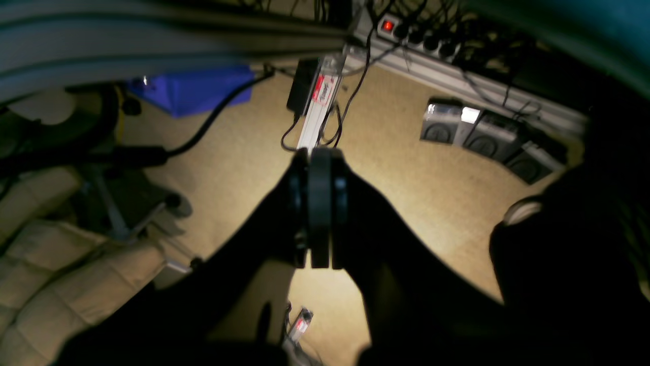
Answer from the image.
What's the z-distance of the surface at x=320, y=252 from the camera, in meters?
0.092 meters
